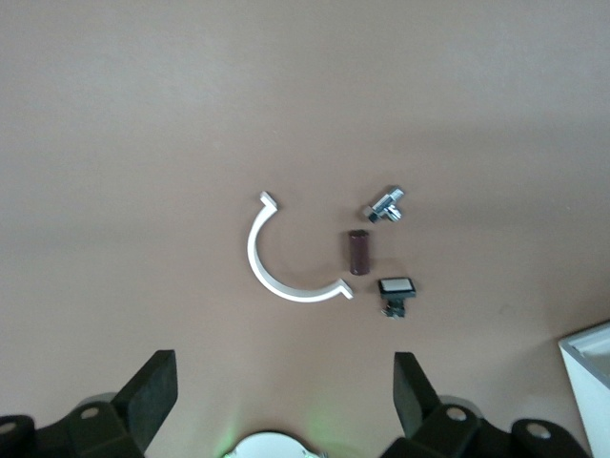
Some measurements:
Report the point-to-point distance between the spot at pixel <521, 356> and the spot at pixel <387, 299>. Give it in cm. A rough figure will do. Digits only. 27
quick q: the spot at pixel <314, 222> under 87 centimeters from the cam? Yes
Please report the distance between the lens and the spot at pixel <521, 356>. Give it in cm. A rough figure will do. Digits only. 61
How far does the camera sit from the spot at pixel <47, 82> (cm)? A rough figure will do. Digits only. 48
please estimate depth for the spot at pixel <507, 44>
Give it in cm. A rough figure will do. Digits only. 45
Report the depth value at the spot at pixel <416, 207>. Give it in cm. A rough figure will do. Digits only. 53
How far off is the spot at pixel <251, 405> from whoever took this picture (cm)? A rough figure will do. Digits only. 65
